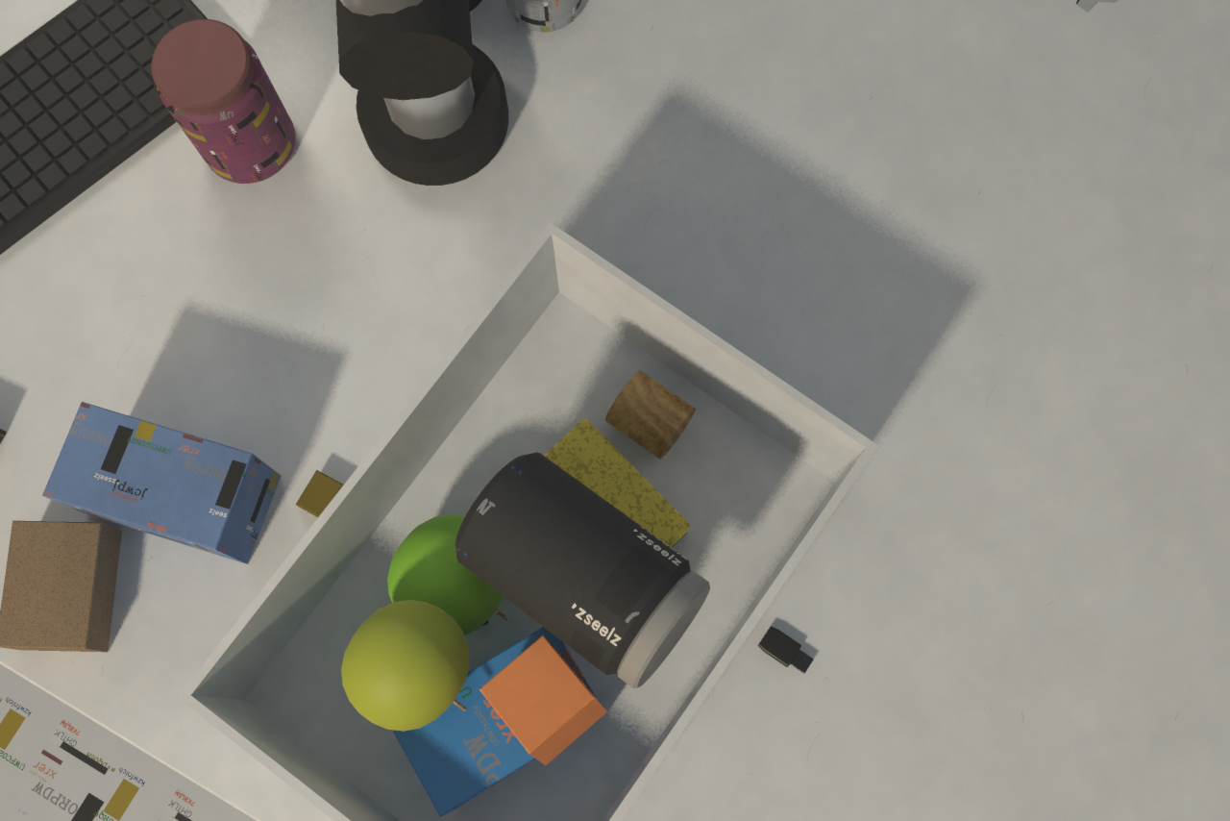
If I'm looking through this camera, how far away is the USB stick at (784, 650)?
roughly 897 mm

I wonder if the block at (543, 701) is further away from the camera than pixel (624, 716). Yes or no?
no

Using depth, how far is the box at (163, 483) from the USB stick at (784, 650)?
roughly 437 mm

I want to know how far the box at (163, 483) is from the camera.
roughly 855 mm

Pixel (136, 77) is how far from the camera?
roughly 993 mm

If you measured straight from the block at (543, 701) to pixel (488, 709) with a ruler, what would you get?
roughly 68 mm

